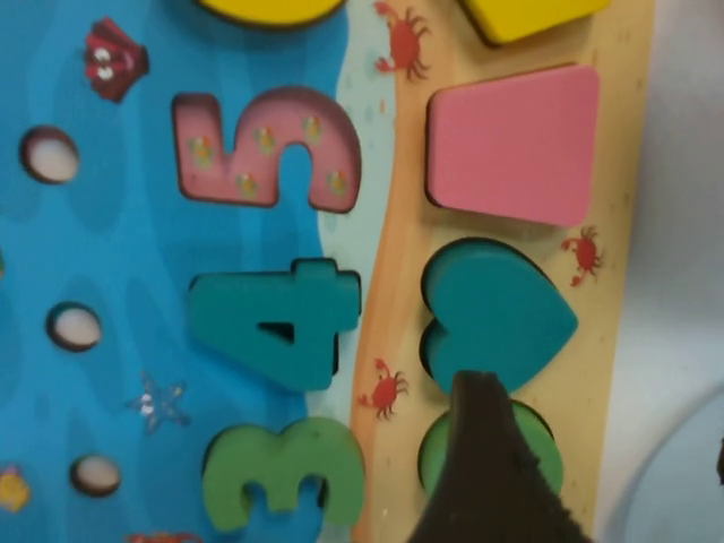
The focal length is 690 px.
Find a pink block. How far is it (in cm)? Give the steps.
Pixel: (515, 146)
Edges: (426, 133), (594, 147)
Size in the image = √((594 - 426)² + (147 - 133)²) = 169 px
Physical size ≈ 3.6 cm
Distance from the camera = focal length × physical size / size in the image = 690 × 3.6 / 169 = 14.7 cm
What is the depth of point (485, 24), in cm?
13.9
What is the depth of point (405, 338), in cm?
16.8
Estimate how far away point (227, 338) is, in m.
0.16
